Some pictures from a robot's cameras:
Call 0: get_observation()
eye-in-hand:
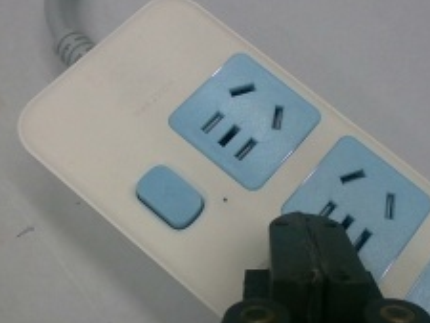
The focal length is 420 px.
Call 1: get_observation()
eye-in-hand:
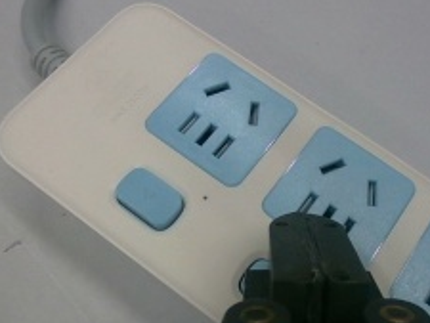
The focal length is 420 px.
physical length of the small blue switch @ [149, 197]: 0.02 m
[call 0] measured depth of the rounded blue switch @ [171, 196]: 0.11 m
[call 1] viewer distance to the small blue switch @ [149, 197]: 0.11 m
